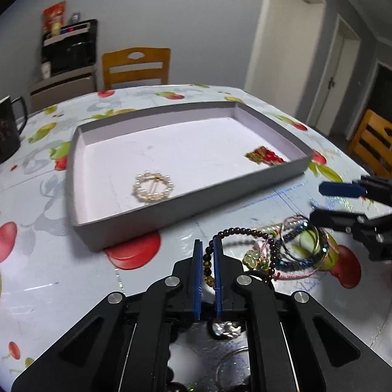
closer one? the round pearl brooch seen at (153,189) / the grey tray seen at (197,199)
grey tray
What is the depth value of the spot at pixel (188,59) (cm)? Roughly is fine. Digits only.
115
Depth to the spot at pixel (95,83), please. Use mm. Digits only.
849
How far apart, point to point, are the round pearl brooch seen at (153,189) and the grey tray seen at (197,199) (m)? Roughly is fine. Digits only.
0.06
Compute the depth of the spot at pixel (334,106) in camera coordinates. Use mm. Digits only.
2299
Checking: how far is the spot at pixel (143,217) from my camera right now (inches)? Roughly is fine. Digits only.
5
